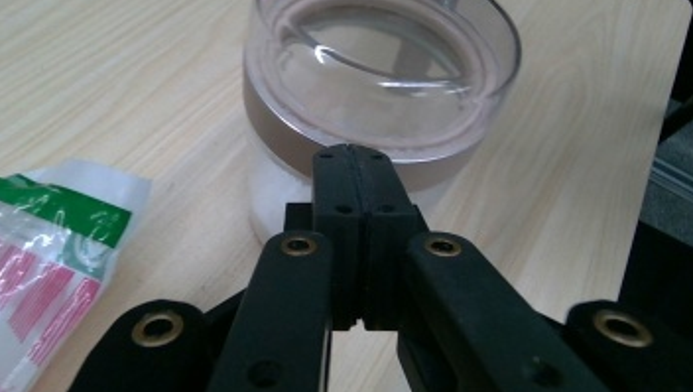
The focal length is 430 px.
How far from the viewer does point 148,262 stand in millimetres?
179

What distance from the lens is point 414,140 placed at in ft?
0.39

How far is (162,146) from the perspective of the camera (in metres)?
0.21

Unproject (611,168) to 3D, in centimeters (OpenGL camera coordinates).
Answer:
(15.0, 1.6, -25.2)

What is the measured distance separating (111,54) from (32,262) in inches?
6.27

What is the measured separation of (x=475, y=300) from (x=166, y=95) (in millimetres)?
213

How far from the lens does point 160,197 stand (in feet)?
0.64

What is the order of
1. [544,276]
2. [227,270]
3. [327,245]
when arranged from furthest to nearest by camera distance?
[544,276] > [227,270] > [327,245]

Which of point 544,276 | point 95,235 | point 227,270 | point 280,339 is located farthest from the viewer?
point 544,276

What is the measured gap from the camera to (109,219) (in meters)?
0.13

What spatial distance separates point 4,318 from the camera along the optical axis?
0.377 ft

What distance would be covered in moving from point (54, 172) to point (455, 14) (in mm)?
148

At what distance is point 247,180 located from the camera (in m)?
0.21

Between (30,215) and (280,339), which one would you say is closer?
(280,339)

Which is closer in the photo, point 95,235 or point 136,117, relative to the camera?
point 95,235

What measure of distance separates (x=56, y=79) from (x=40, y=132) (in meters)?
0.04

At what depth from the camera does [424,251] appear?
7.6 cm

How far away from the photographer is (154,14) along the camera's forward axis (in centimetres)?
25.9

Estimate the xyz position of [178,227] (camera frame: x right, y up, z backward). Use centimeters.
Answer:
(-7.6, -1.4, -18.9)

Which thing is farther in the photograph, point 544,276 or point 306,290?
point 544,276

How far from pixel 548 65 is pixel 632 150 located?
7.6cm

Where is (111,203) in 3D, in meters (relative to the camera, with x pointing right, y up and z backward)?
(-0.073, -0.002, -0.128)

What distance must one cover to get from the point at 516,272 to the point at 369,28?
132 mm
